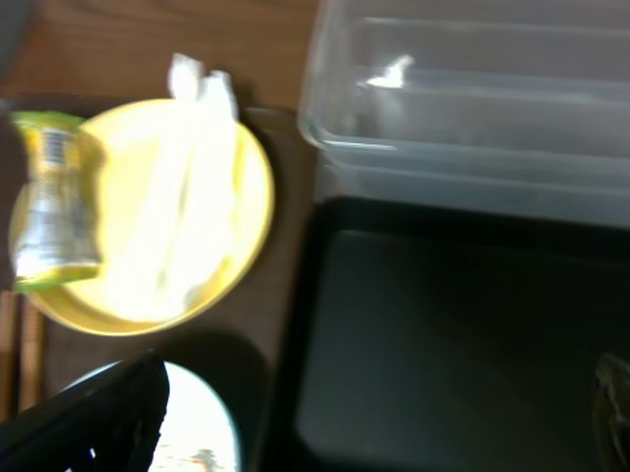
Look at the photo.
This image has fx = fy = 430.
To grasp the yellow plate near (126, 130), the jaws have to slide left.
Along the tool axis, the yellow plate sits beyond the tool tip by 271 millimeters.
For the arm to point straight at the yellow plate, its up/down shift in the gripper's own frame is 5 millimeters up.
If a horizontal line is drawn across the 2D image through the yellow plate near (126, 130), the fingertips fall below it.
